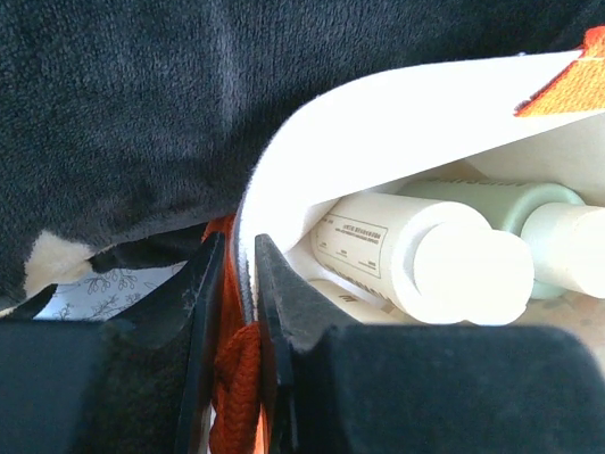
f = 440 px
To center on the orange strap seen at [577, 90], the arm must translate right.
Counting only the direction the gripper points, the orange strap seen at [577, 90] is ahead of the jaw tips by 30 mm.
